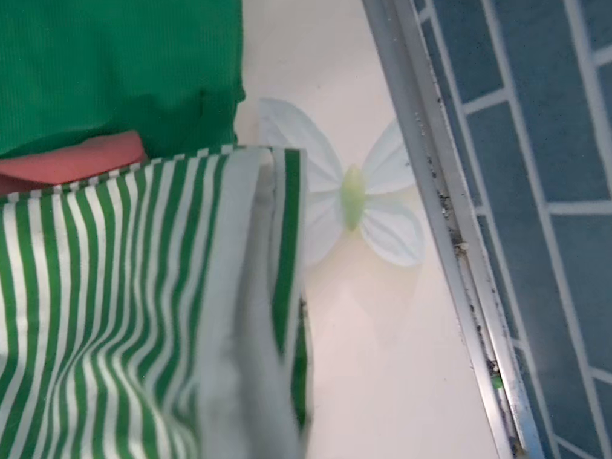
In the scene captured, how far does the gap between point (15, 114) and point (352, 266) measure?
18.3 cm

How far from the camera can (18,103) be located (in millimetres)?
151

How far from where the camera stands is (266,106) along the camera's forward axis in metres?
0.219

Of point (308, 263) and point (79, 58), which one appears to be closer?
point (79, 58)

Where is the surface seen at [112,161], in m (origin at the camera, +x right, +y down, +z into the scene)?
(-0.083, -0.027, 0.162)

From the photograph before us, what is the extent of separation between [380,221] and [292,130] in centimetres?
6.8

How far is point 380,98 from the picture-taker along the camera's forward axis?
244 mm

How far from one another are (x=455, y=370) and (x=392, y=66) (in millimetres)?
166

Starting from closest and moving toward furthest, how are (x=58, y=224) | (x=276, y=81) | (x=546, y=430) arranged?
(x=58, y=224) < (x=276, y=81) < (x=546, y=430)

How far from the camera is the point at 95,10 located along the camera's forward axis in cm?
16.4

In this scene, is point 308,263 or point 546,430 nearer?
point 308,263

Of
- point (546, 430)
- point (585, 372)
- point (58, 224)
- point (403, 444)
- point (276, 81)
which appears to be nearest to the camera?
point (58, 224)

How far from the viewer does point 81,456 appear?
154 mm

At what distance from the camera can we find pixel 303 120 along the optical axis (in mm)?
227

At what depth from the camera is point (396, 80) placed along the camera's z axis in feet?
0.830

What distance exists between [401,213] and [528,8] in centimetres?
11.1

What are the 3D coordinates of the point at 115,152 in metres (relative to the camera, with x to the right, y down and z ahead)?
(-0.082, -0.031, 0.162)

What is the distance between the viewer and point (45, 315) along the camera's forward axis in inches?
6.11

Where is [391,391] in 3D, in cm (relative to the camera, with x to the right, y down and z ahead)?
(4.6, 8.6, 24.9)

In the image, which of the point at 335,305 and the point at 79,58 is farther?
the point at 335,305

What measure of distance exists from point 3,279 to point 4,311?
13 millimetres

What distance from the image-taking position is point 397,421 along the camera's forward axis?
25.1 centimetres

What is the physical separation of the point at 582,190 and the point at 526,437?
18.3 centimetres
